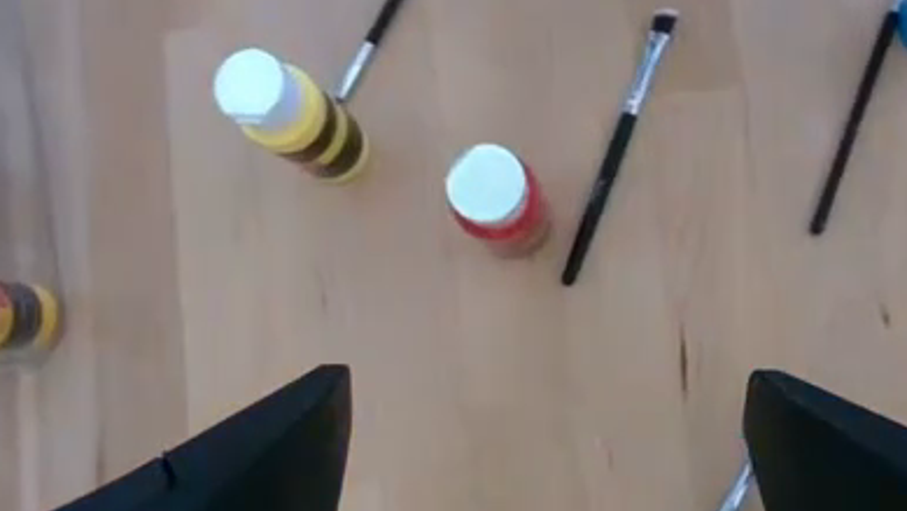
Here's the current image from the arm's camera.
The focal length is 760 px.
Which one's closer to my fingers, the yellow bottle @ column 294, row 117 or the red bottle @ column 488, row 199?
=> The red bottle.
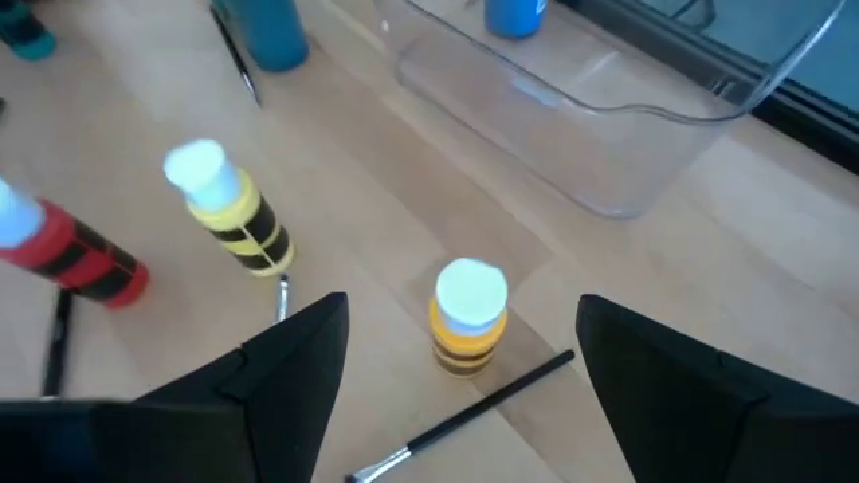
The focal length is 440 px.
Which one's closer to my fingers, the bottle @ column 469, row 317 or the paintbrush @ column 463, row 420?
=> The bottle.
